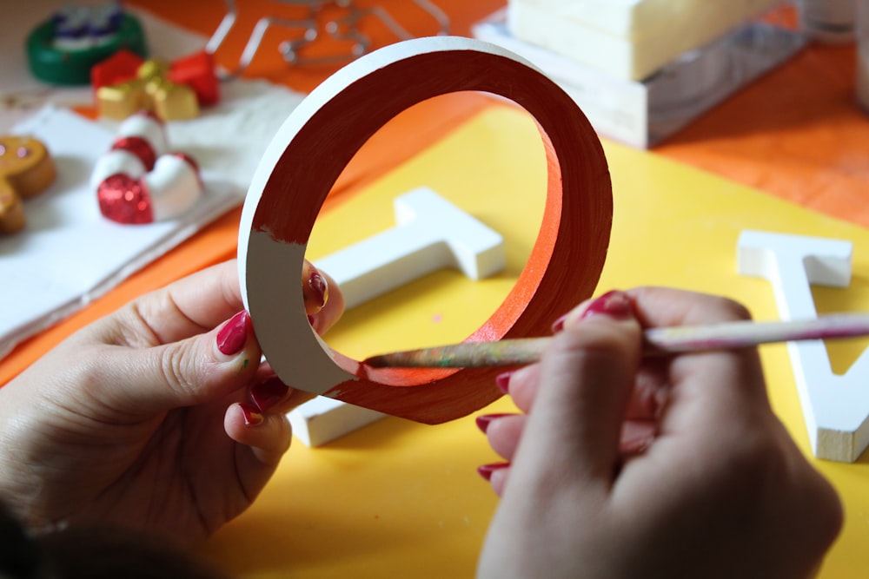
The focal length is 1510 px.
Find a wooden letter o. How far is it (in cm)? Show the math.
Location: (332, 151)
Opposite edges: (259, 338), (572, 101)
Apparent span = √((572 - 259)² + (338 - 101)²) = 393 px
True span ≈ 10.0 cm
Distance = focal length × true span / apparent span = 1510 × 10.0 / 393 = 38.4 cm
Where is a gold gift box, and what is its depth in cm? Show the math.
Location: (149, 95)
Opposite edges: (96, 95), (195, 95)
Apparent span = 195 - 96 = 99 px
True span ≈ 4.2 cm
Distance = focal length × true span / apparent span = 1510 × 4.2 / 99 = 64.1 cm
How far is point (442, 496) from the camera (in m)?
0.433
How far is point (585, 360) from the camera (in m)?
0.334
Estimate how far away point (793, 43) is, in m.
0.653
